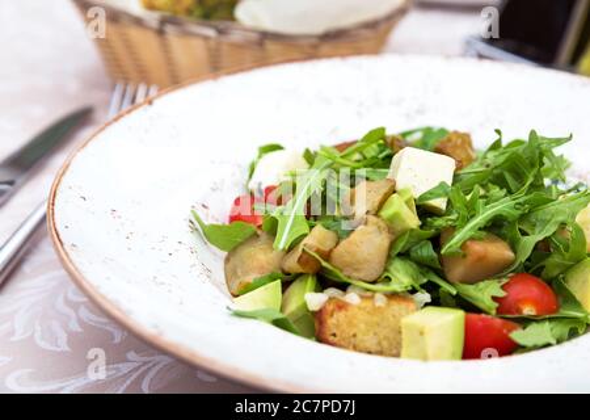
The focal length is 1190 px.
Teleop here, how wide is the crouton at <365, 324> so I can set the jaws, in centimetres?
=> Around 2 centimetres across.
Give me the depth of the crouton at <365, 324>. (Unit: centimetres)
=> 44 centimetres from the camera.
Can I get the width of the white cheese piece at <422, 173>, in centimetres?
=> Somewhere near 3 centimetres.
How much jaw opening does the green avocado chunk at <433, 334> require, in centimetres?
=> I'd estimate 2 centimetres.
Depth of the white cheese piece at <422, 173> from the viewer, in centimetres?
=> Somewhere near 49 centimetres.
